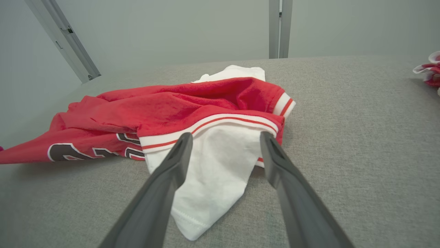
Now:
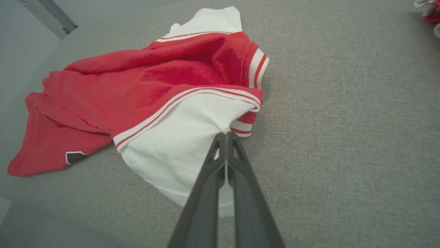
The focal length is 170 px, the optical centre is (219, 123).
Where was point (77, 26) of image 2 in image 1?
[100, 74]
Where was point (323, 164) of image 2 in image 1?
[361, 221]
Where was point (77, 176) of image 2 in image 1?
[62, 215]
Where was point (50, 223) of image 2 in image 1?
out of view
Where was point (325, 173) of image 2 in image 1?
[364, 232]
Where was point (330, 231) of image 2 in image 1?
out of view
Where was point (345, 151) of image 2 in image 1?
[383, 206]
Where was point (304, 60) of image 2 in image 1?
[319, 112]
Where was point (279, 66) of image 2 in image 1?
[295, 116]
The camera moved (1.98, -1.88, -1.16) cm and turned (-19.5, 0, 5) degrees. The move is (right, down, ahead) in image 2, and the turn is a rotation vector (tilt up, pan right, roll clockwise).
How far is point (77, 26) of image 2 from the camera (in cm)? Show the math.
Same point in image 1: (100, 74)
Lens distortion: too large to triangulate
Depth by eye ≈ 86.5 cm
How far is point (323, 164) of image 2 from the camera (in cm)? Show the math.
Same point in image 1: (361, 221)
Lens distortion: too large to triangulate
Depth by eye ≈ 16.4 cm
